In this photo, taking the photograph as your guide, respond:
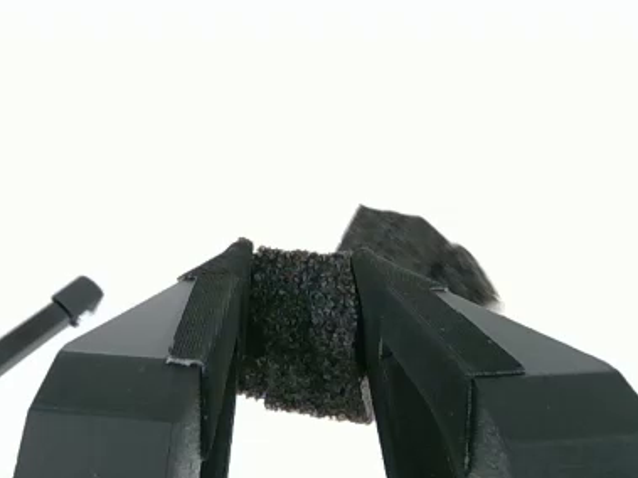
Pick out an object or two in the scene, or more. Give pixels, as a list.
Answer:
- black cube (303,334)

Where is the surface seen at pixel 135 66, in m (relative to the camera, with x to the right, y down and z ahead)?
(-0.090, -0.085, 0.348)

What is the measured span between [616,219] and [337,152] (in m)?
0.119

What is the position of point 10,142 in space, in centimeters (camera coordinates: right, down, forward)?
(-15.9, -5.0, 36.4)

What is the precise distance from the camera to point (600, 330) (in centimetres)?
31.6

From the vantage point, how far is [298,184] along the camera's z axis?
1.101 ft

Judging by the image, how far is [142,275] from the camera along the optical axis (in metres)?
0.354

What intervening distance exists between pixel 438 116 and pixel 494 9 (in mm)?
52

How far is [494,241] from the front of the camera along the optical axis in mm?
321

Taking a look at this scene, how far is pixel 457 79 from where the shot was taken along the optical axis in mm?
319

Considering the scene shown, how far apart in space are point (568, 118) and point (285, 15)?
5.21 inches

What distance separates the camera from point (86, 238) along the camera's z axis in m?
0.359

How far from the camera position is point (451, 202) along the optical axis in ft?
1.061

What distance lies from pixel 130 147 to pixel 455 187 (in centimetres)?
15.6

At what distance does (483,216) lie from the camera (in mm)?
321
